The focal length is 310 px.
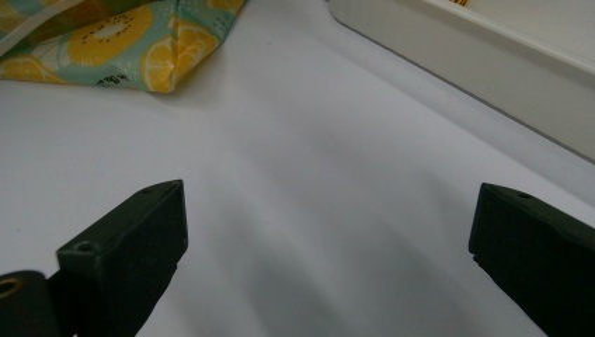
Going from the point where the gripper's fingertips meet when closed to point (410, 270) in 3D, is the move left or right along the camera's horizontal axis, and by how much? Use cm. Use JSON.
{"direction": "right", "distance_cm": 3.4}

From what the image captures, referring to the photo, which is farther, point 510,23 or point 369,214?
point 510,23

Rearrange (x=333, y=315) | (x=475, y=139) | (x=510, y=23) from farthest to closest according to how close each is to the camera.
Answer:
(x=510, y=23) > (x=475, y=139) > (x=333, y=315)

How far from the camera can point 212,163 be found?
14.4 centimetres

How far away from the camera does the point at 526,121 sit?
137 mm

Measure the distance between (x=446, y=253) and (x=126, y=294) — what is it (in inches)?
4.25

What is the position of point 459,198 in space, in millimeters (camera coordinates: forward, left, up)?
(127, -68, -13)

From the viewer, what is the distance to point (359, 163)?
138 mm

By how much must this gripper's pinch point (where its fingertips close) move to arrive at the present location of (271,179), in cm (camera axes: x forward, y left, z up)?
(2.5, 2.0, 0.2)

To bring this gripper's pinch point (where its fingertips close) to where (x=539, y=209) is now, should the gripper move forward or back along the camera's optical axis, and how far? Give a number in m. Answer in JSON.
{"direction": "back", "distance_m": 0.042}

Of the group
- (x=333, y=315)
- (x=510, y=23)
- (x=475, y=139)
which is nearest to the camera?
(x=333, y=315)

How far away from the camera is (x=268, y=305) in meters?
0.113

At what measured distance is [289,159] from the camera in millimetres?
142

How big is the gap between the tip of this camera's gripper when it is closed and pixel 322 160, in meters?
0.029

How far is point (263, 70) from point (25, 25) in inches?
4.68

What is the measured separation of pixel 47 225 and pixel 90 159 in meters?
0.035

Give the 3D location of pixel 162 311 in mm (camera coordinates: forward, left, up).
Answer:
(115, 51, -54)

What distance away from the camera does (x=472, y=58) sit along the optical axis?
0.135 m

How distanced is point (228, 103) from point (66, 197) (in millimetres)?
88

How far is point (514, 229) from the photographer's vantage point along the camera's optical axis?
7.3cm

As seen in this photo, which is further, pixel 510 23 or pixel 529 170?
pixel 510 23

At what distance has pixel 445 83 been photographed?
0.155m

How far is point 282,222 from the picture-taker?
12.8 centimetres

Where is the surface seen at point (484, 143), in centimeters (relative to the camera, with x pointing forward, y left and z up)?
(13.7, -8.5, 1.1)

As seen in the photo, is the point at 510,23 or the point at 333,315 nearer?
the point at 333,315

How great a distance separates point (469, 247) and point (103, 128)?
17.2 cm
